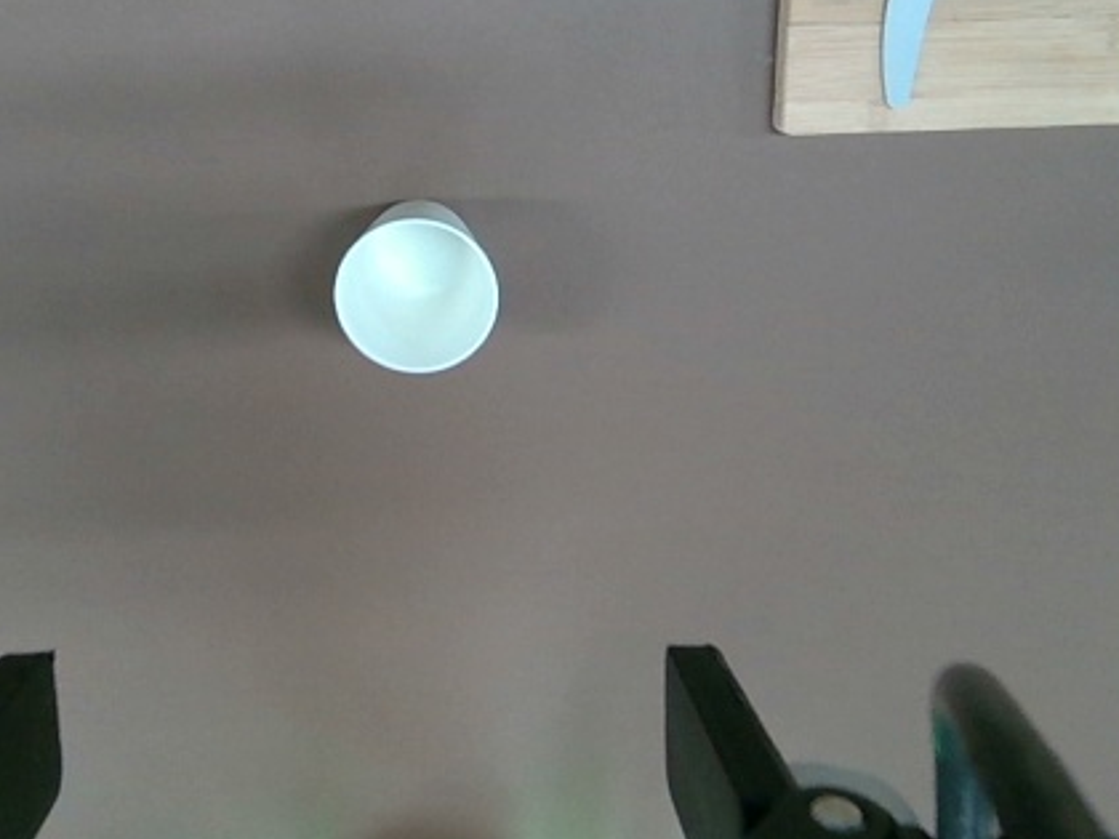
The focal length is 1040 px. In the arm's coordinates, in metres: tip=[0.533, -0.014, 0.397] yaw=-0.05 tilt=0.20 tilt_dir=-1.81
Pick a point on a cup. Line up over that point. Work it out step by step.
Cup: pixel (414, 283)
Going straight down, the gripper lands at: (429, 173)
Offset right in the image: about -0.008 m
Offset up in the image: about -0.054 m
Image right, in the arm's axes = (cos(yaw), sin(yaw)) = (cos(-0.05), sin(-0.05)) = (0.999, -0.050)
Image up, in the arm's axes = (-sin(yaw), cos(yaw)) = (0.050, 0.999)
Move = offset right * image right + offset up * image up = -0.008 * (0.999, -0.050) + (-0.054) * (0.050, 0.999) = (-0.011, -0.054) m
New position = tip + move = (0.533, -0.014) + (-0.011, -0.054) = (0.522, -0.068) m
Distance to move = sqrt((-0.011)^2 + (-0.054)^2) = 0.055 m
Lined up already (within 0.02 m)? 0.055 >= 0.02, so no
